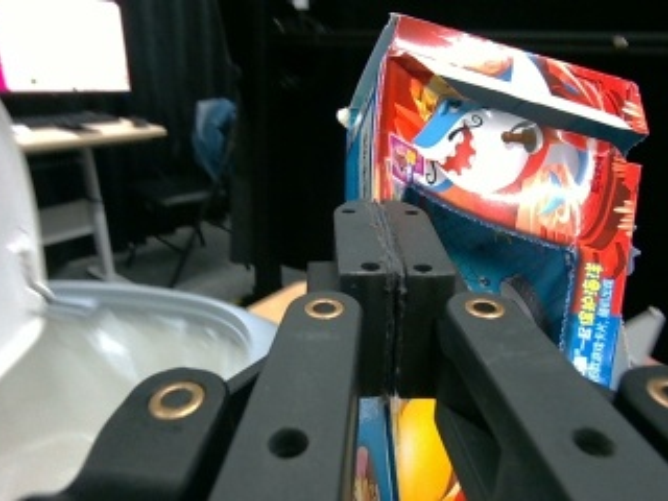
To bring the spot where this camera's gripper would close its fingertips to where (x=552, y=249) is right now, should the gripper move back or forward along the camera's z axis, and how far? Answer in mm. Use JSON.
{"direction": "forward", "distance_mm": 46}

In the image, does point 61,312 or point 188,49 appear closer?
point 61,312

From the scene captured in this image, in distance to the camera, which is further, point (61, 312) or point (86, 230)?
point (86, 230)

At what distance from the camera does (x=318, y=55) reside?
4.720 ft

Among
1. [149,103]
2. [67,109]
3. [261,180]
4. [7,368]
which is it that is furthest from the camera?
[149,103]

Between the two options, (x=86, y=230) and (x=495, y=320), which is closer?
(x=495, y=320)

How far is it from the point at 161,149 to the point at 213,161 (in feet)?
1.25

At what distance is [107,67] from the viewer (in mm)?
1894

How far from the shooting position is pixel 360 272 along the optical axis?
0.279ft

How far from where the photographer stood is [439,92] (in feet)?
0.53

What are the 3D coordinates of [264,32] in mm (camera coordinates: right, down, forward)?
(-218, -680, 1414)

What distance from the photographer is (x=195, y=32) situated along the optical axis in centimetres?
227.0

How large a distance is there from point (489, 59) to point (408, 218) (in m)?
0.09

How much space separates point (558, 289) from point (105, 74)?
7.070 ft

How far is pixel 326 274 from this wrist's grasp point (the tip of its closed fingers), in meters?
0.02

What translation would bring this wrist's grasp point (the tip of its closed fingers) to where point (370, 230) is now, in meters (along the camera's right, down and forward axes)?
(-0.004, -0.007, -0.008)

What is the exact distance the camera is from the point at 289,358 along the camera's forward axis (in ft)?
0.21

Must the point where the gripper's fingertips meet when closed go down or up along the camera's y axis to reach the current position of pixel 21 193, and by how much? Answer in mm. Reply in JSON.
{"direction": "up", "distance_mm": 30}

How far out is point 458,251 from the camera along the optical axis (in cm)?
15.7

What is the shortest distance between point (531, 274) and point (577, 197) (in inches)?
1.29

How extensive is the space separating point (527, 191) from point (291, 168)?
1.55 meters

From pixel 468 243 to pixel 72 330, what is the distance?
0.689 feet

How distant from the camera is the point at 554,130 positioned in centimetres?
16.5

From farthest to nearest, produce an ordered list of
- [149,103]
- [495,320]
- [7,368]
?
[149,103], [7,368], [495,320]

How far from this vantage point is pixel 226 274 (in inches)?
86.41

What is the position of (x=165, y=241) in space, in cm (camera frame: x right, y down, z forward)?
(-90.5, -5.1, 246.2)

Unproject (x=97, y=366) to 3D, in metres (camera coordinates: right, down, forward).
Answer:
(-0.128, 0.062, 0.246)
